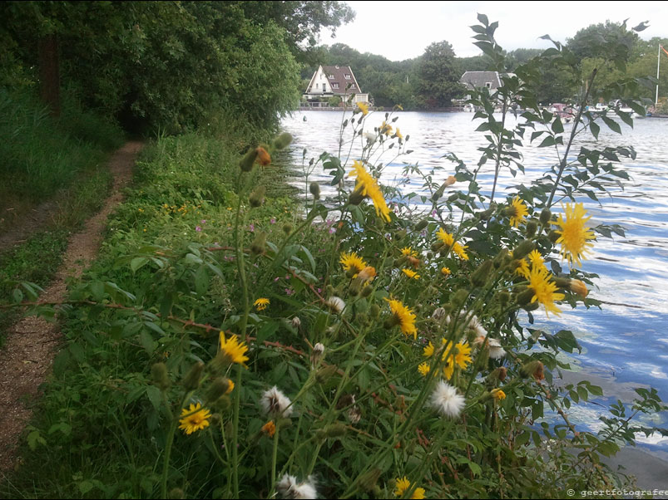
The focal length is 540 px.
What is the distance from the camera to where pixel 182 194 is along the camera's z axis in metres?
3.74

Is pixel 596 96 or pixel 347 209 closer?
pixel 347 209

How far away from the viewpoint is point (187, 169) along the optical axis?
414cm

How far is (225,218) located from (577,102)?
1.81m

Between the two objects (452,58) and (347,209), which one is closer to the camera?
(347,209)

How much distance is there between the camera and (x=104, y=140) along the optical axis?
2509 millimetres

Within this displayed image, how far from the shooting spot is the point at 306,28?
6.63ft

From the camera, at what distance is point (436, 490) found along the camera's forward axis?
94cm

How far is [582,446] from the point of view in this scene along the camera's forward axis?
1.31 meters

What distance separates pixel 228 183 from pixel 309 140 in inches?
119

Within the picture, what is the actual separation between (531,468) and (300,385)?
71 cm

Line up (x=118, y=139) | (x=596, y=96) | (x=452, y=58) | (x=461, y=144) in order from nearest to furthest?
(x=596, y=96) < (x=452, y=58) < (x=118, y=139) < (x=461, y=144)

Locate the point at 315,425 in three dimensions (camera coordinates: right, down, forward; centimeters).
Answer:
(-3, 31, 94)

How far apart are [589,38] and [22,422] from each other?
197 centimetres

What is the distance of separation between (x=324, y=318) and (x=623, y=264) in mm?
3307

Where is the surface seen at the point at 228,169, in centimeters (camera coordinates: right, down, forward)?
(-90, -69, 459)

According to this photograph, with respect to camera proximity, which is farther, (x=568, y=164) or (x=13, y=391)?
(x=568, y=164)

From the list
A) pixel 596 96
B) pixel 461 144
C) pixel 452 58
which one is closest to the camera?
pixel 596 96

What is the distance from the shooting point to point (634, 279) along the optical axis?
337cm

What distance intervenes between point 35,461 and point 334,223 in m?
1.48

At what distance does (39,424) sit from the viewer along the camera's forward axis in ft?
4.12

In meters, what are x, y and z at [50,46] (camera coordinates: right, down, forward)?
(-0.78, -0.56, 1.48)

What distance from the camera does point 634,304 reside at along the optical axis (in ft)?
9.89
